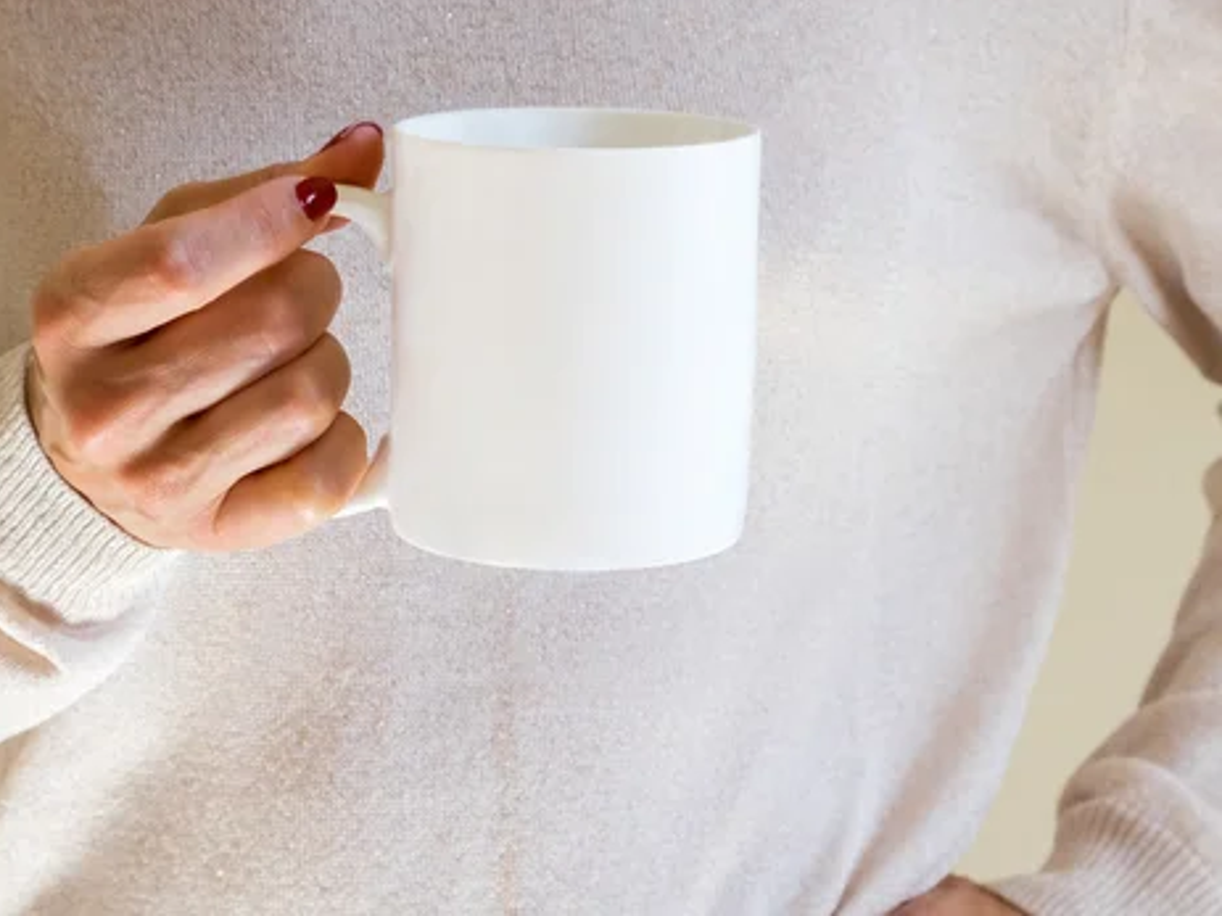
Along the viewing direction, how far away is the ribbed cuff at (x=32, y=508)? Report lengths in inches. Around 26.2 in.
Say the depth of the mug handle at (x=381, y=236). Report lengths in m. About 0.592 m from the camera.
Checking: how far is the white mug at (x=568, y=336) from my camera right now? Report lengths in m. 0.566 m.
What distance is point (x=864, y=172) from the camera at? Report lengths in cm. 71.5 cm or so.
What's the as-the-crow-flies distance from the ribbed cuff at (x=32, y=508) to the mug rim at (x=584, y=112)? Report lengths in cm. ~16.7 cm
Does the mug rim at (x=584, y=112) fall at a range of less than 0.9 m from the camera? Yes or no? Yes.
